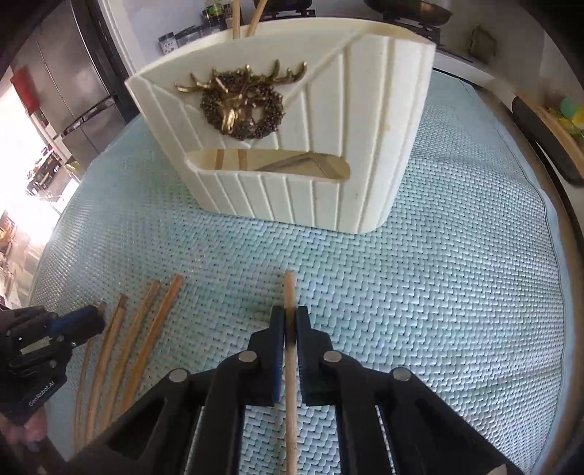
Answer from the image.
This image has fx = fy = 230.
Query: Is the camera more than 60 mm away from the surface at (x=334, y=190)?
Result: yep
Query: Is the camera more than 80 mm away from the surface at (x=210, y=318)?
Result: yep
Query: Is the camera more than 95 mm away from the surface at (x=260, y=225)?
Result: yep
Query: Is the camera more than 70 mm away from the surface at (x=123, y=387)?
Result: yep
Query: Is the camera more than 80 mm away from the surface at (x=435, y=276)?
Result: yep
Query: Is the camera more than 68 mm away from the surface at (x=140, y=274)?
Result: yep
